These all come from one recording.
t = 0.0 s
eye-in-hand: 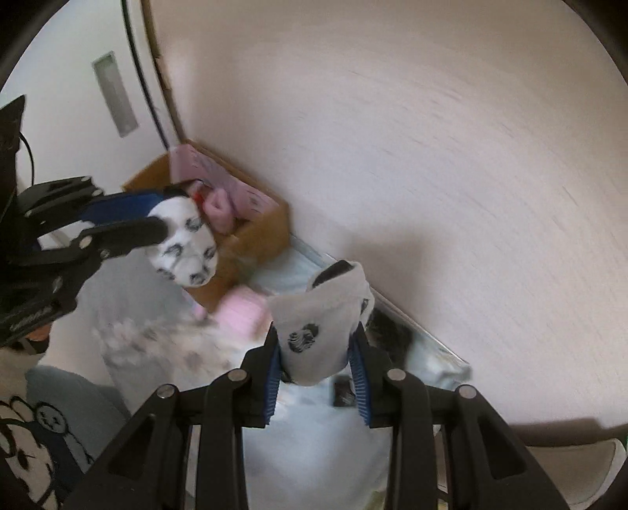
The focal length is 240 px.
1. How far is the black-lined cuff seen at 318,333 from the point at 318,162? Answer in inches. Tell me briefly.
Best guess: 6.7 inches.
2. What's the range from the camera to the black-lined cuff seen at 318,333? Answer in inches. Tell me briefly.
I'd estimate 4.4 inches.
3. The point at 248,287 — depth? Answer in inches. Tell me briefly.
Roughly 11.9 inches from the viewpoint.
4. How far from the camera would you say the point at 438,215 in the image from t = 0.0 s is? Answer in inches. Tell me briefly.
Its depth is about 6.3 inches.
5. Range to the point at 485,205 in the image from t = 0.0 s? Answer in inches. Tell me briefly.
The depth is 4.8 inches.
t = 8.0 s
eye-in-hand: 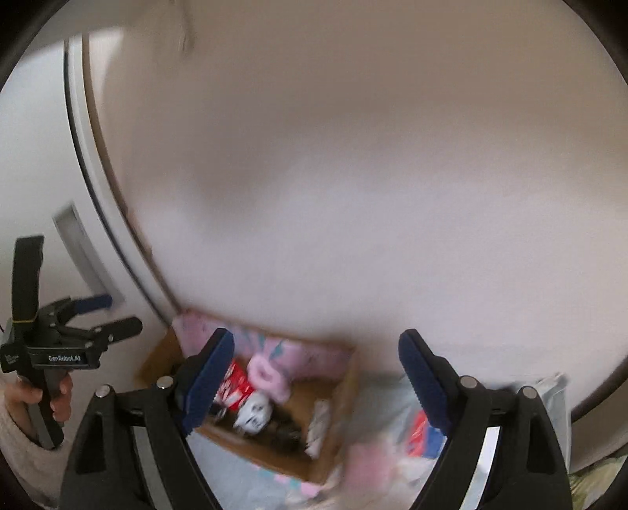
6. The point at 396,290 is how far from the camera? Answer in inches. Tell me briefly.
Somewhere near 8.7 inches.
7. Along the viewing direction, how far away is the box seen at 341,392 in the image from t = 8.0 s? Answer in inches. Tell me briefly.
Roughly 9.1 inches from the viewpoint.
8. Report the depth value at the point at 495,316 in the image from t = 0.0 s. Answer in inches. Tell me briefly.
It's roughly 6.5 inches from the lens.
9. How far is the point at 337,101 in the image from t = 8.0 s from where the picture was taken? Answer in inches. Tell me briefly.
The depth is 5.7 inches.
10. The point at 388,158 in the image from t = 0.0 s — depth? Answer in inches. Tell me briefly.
The depth is 6.3 inches.
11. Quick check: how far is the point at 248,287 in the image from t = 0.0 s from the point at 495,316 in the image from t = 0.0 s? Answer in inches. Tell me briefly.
Approximately 11.1 inches.
